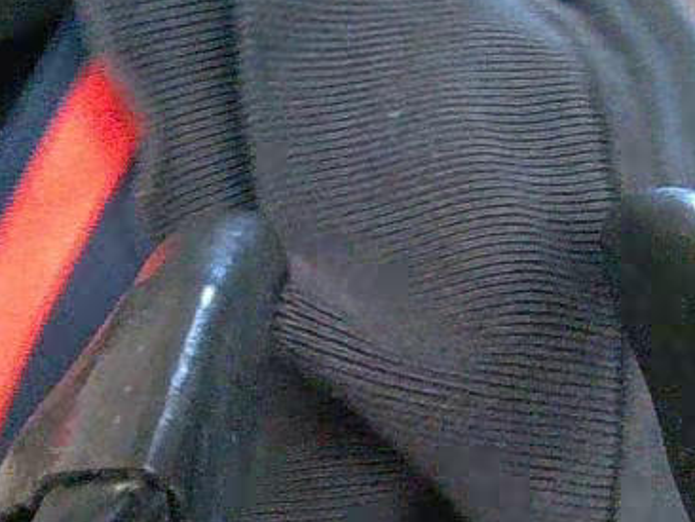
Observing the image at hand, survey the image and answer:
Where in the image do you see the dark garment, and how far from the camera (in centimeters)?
(443, 162), 10.7 centimeters

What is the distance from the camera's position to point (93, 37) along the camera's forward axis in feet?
0.33

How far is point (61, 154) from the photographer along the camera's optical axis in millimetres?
105

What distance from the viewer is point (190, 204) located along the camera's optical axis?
10.9 cm

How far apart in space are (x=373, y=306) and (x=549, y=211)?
2.8 cm

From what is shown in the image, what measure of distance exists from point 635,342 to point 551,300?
1.7cm

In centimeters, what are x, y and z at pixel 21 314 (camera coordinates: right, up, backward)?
(-4.6, -0.8, -11.0)

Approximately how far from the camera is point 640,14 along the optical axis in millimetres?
139

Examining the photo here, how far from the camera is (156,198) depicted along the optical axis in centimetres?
10.8

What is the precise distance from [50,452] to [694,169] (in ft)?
0.35

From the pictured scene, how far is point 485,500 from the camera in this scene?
10.7 centimetres

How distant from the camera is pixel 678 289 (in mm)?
83

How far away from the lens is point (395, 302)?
0.11 metres

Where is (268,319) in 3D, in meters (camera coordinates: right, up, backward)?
(-0.009, -0.007, -0.088)
